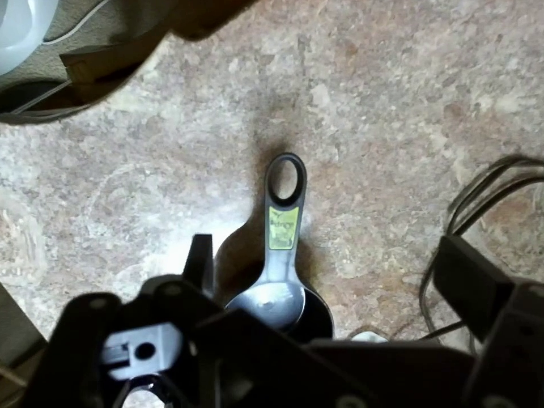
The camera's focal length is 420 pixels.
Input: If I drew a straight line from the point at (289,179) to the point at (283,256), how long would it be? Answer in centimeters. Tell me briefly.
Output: 5.2 cm or so.
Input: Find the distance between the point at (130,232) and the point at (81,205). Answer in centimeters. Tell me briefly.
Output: Close to 3.4 cm.
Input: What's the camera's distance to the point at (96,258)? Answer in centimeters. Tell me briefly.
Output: Depth: 27.3 cm.
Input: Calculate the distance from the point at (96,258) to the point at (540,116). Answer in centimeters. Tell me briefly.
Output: Approximately 30.0 cm.
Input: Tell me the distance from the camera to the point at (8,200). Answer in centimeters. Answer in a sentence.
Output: The camera is 24.8 cm from the point at (8,200).
